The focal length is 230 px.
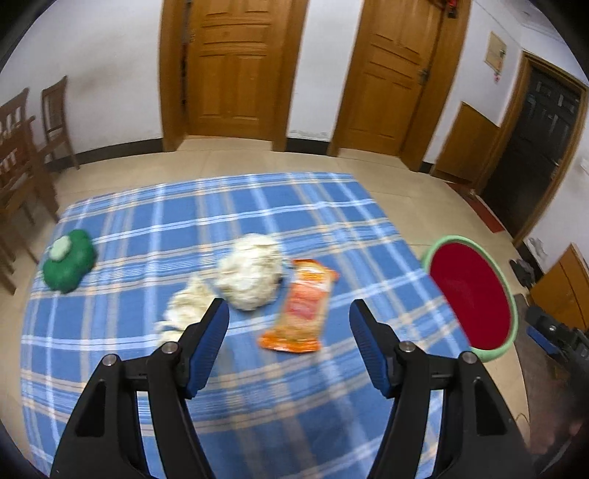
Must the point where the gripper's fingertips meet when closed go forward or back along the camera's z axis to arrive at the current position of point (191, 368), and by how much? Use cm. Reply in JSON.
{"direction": "back", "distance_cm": 6.6}

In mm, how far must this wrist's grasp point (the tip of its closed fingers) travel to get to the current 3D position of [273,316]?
86

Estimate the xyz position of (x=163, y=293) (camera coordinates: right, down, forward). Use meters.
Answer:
(-0.132, 0.051, 0.203)

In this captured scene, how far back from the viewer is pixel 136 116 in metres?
1.240

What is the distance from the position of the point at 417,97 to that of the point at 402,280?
7.323 feet

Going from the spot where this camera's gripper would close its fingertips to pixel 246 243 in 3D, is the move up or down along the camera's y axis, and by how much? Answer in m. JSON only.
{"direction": "up", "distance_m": 0.035}

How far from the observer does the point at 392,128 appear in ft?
6.035

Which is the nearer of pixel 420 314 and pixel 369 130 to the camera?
pixel 420 314

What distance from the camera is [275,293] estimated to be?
22.6 centimetres

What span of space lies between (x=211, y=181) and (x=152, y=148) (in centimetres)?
166.1

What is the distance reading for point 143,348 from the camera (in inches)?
6.31

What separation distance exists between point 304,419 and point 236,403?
0.058m

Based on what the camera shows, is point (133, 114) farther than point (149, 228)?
Yes

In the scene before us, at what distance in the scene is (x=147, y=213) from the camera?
0.277 m

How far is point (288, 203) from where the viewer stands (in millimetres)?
329

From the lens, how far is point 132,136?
1352 millimetres

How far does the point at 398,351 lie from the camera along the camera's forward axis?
2.75 inches

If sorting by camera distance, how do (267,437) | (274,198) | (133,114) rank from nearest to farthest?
1. (267,437)
2. (274,198)
3. (133,114)

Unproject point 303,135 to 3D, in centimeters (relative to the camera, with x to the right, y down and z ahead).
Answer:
(9.3, -84.0, 161.4)

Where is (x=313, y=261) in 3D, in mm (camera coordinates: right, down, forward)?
(23, 18, 237)

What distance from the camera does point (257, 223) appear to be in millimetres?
292

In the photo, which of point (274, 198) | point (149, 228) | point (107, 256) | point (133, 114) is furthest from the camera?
point (133, 114)

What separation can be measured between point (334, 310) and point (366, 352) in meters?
0.139

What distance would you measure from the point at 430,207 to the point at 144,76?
2368mm

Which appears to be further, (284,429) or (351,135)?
(351,135)

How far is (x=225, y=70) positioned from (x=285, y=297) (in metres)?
1.883

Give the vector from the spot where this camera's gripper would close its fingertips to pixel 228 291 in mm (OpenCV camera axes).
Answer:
(-54, 6, 55)
